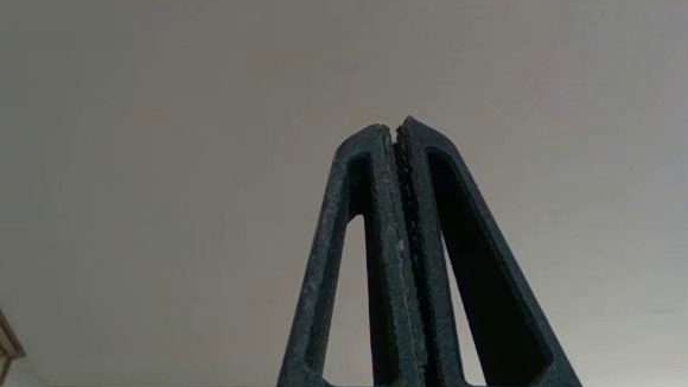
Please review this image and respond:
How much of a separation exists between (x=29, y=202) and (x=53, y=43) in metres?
0.197

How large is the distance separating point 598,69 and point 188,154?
0.357 metres

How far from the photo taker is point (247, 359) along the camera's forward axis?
2.963 ft

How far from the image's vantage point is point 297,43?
61.4cm

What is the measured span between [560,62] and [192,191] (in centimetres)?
35.0

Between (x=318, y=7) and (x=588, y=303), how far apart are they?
418 millimetres

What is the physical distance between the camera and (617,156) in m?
0.664

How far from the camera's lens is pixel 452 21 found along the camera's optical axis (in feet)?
1.938

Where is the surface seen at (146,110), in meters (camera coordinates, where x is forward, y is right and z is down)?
(0.669, -0.171, -0.071)

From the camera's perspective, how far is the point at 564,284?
77.2cm

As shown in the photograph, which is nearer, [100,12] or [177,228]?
[100,12]

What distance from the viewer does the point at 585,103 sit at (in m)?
0.631

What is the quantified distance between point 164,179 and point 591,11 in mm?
401

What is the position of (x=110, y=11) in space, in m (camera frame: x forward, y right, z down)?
(0.607, -0.184, -0.144)

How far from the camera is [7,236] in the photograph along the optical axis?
794mm

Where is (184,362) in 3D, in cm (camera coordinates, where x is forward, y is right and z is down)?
(91.7, -18.8, 20.2)

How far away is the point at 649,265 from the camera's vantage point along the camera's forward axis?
2.446 feet

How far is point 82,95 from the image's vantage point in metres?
0.665

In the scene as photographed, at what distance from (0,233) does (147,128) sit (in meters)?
0.233
